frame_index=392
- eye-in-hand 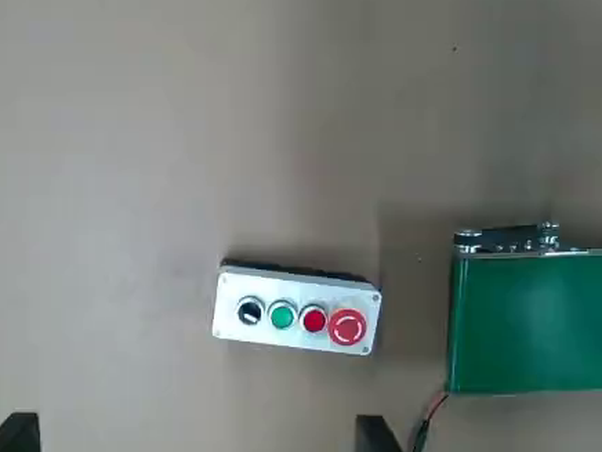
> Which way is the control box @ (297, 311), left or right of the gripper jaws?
The lateral correction needed for the control box @ (297, 311) is to the right.
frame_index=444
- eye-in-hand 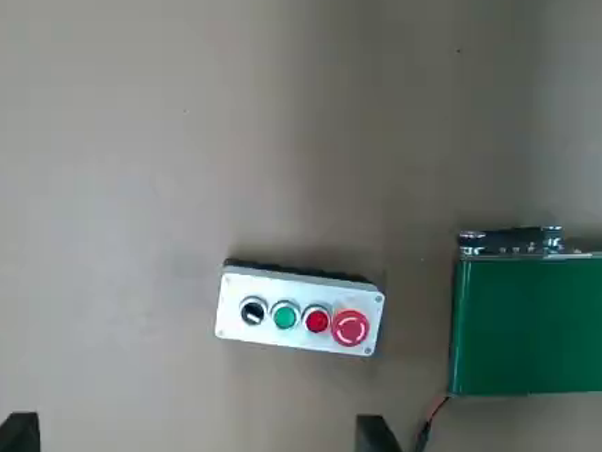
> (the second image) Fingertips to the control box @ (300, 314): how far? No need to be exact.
Distance from the fingertips to the control box @ (300, 314): 406 millimetres.
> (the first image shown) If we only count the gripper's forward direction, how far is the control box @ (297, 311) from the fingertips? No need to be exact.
The forward offset of the control box @ (297, 311) from the gripper's fingertips along the approach axis is 396 millimetres.
